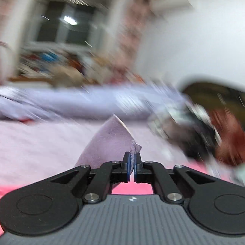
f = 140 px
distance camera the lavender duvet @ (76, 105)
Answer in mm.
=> roughly 830 mm
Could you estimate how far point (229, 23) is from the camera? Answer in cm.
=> roughly 92.9 cm
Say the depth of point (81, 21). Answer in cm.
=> roughly 228.7 cm
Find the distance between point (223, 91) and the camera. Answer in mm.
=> roughly 1115 mm
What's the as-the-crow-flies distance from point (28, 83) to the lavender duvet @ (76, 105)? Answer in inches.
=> roughly 57.2 in
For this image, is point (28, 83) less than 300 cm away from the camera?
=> yes
